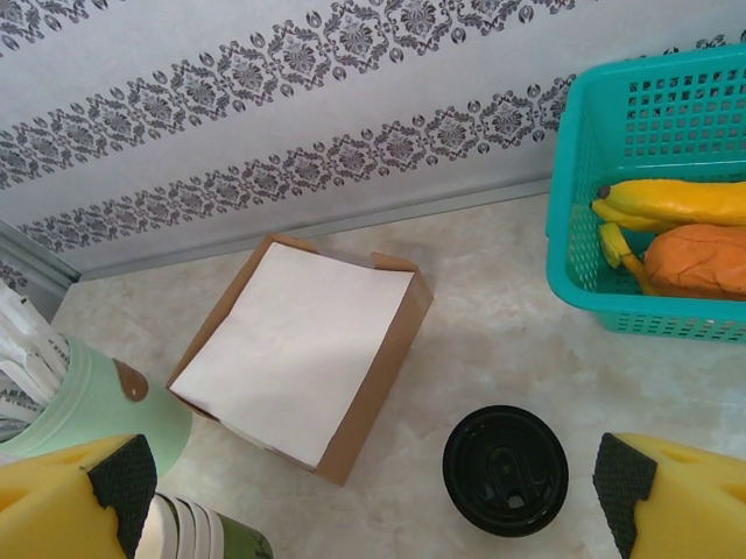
Query: I need the teal basket at 560,210 at the brown box at 293,351. Do I move it left or right in the picture?
Result: left
Query: Name the horizontal direction in the image that the black-lidded cup should be moved to align with the gripper.
Result: left
Query: Toward the teal basket at 560,210, does the black-lidded cup need to move up or down in the image?
Result: up
